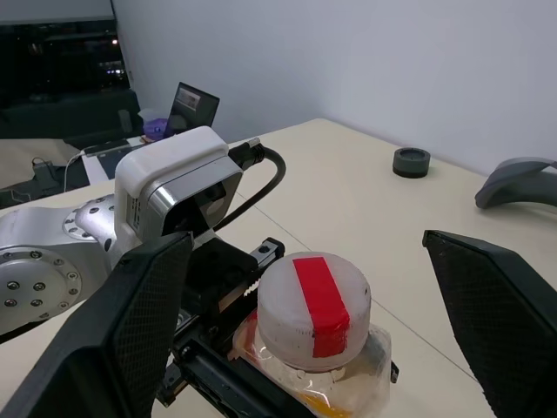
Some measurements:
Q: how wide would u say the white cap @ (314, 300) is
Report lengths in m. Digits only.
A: 0.039
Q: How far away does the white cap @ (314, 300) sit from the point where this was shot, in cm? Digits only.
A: 11.6
